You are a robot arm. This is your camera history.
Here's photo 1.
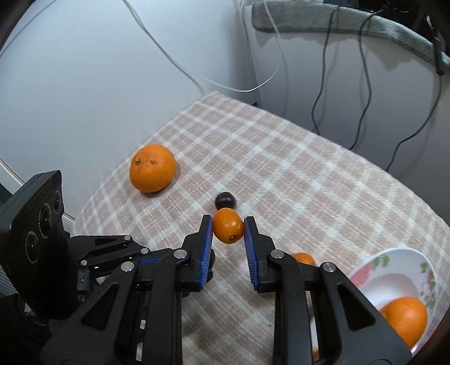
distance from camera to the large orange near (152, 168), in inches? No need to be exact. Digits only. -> 8
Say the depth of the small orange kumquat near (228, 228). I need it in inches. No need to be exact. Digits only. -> 5
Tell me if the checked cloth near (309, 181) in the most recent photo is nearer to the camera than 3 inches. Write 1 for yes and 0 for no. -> 0
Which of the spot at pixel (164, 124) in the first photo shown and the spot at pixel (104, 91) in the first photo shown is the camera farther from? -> spot at pixel (164, 124) in the first photo shown
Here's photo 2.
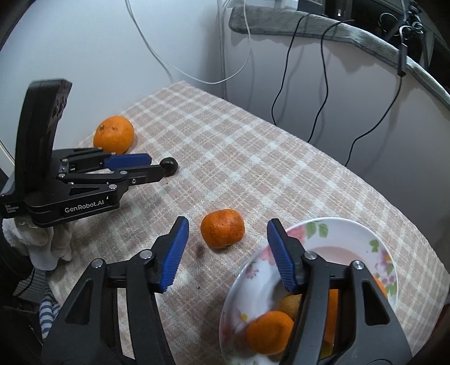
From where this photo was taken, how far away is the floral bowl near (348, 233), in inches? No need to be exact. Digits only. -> 5
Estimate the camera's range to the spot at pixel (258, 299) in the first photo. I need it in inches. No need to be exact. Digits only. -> 5
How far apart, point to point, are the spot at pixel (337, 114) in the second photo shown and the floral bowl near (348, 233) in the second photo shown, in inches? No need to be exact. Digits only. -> 12
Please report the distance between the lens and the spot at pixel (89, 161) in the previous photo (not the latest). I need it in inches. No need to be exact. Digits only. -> 10
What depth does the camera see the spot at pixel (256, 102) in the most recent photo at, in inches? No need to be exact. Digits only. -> 19
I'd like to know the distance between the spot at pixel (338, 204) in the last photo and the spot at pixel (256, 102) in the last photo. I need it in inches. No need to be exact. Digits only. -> 16
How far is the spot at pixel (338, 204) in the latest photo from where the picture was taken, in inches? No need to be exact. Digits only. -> 7
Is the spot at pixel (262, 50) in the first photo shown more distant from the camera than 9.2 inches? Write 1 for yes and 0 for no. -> 1
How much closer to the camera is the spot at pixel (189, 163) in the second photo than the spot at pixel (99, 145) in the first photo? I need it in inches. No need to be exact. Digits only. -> 2
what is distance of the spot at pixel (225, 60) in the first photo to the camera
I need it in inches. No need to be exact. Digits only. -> 14
